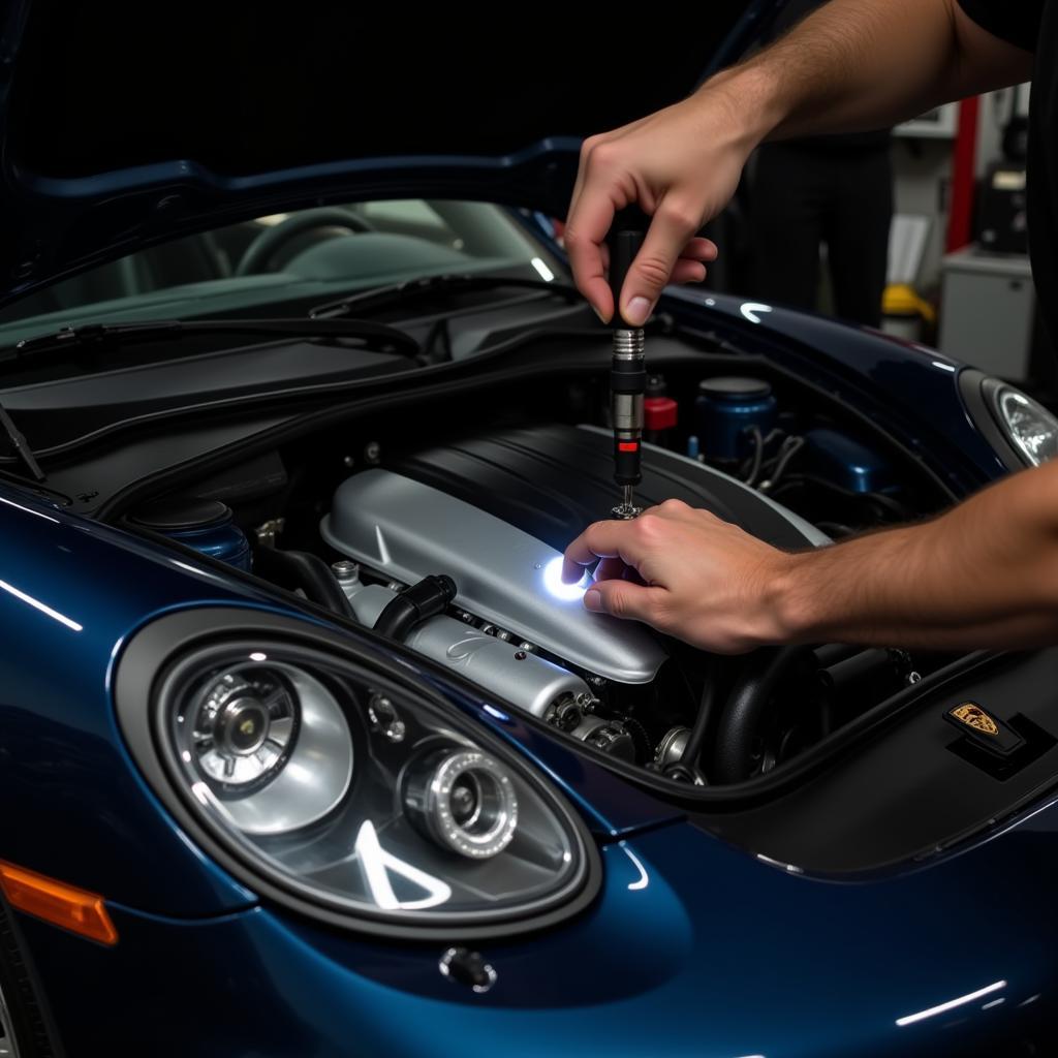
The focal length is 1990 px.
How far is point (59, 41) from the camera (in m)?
1.611
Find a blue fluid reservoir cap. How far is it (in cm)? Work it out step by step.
Position in the image: (735, 389)
Endpoints: (698, 387), (770, 391)
Size in pixels = √((770 − 698)² + (391 − 387)²) = 72 px
True size ≈ 7.6 cm
Distance = focal length × true size ÷ size in pixels = 1990 × 7.6 ÷ 72 = 210.1 cm
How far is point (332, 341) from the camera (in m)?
2.023
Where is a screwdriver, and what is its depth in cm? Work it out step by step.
Position in the image: (627, 365)
Endpoints: (625, 209), (627, 520)
Size in pixels = √((627 − 625)² + (520 − 209)²) = 311 px
True size ≈ 26.9 cm
Distance = focal length × true size ÷ size in pixels = 1990 × 26.9 ÷ 311 = 172.1 cm
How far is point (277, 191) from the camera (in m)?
1.876
